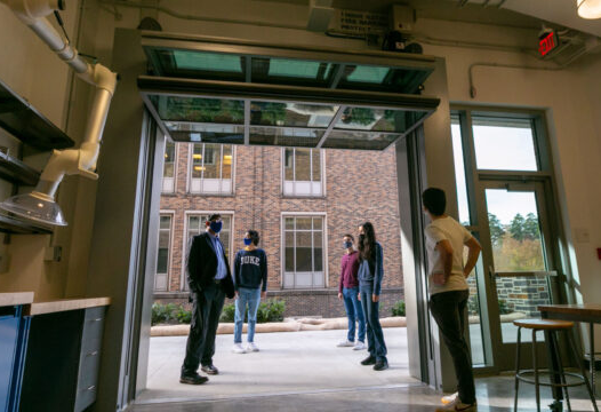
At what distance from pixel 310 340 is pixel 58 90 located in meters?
5.31

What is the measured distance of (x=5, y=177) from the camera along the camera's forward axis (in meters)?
2.81

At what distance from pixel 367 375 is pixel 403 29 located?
3.58 m

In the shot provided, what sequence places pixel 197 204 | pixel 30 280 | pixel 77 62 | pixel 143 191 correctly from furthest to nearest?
pixel 197 204, pixel 143 191, pixel 30 280, pixel 77 62

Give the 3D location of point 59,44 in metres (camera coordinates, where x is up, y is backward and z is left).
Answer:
(0.86, -2.13, 1.27)

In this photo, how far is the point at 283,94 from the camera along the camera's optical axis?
3.20m

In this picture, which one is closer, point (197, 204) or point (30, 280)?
point (30, 280)

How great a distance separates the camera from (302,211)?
42.0 feet

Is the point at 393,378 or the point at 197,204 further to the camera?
the point at 197,204

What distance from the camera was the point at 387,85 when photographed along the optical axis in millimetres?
3604

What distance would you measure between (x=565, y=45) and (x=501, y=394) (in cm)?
369

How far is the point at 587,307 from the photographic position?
2447mm

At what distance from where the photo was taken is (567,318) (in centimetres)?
262

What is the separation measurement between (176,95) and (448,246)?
7.73ft

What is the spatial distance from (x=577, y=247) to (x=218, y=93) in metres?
4.11

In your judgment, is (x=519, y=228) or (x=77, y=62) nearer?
(x=77, y=62)

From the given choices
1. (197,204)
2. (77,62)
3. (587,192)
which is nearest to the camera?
(77,62)

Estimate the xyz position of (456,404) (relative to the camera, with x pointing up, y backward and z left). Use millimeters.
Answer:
(-1392, -2819, -1108)

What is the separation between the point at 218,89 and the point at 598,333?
14.8 ft

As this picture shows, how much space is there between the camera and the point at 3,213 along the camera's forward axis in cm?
255

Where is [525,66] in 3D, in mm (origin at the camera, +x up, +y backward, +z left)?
(1675, -4577, -2710)

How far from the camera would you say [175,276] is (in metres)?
11.9

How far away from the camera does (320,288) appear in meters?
12.2
